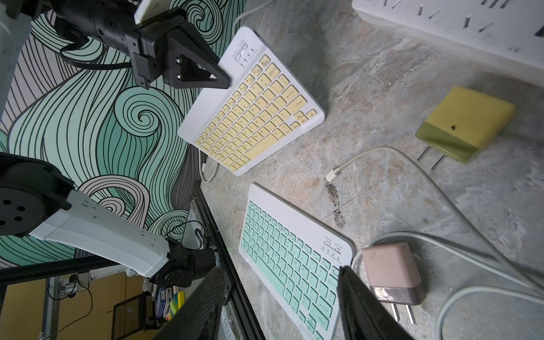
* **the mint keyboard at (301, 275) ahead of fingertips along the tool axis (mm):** 123
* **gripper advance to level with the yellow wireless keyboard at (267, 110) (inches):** 9
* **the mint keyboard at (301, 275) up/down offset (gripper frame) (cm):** down 17
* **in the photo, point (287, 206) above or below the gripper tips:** above
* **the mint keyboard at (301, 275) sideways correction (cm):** right 3
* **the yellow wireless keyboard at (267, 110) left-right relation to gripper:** left
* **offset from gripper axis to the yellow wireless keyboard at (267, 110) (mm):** left 17 / up 33
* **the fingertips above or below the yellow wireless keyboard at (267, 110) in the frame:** below
